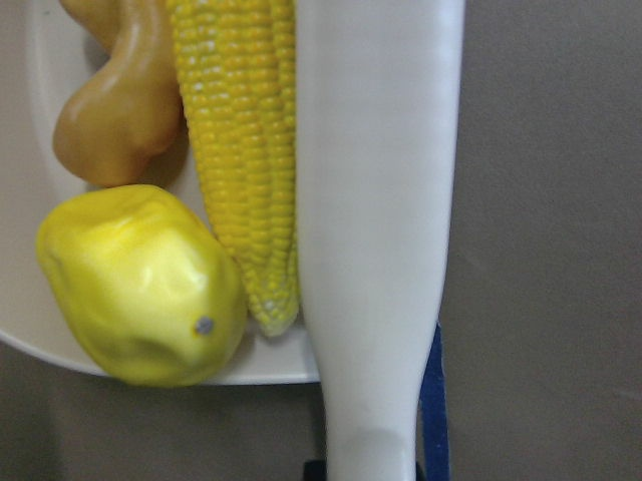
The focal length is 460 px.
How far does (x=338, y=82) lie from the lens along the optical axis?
0.095 meters

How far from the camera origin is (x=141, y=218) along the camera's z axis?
0.134 metres

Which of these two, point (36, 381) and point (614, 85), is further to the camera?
point (36, 381)

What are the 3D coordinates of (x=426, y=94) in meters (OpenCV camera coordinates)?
(0.021, -0.029, 0.094)

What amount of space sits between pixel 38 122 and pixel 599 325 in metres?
0.240

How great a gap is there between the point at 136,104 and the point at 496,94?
127 millimetres

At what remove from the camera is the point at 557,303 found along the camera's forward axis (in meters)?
0.173

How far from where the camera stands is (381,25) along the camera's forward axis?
9.0 centimetres

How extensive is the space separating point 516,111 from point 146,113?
131 mm

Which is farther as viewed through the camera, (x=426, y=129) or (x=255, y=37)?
(x=255, y=37)

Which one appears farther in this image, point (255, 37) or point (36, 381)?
point (36, 381)

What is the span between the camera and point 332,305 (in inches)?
4.12

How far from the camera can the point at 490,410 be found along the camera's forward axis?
0.183 metres

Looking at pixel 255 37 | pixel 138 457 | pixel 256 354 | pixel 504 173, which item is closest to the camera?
pixel 255 37

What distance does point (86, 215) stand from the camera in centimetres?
13.7

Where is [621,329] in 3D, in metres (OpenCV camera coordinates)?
(0.109, 0.033, 0.168)

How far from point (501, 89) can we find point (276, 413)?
16.2cm

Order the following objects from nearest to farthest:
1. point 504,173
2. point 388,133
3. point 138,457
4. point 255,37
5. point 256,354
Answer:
point 388,133, point 255,37, point 256,354, point 504,173, point 138,457

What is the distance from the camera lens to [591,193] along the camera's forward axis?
0.545 feet

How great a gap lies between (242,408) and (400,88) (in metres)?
0.168

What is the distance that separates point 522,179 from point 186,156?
0.132 m

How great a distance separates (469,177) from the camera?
6.95 inches

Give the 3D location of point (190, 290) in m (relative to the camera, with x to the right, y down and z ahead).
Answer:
(-0.037, 0.014, 0.130)
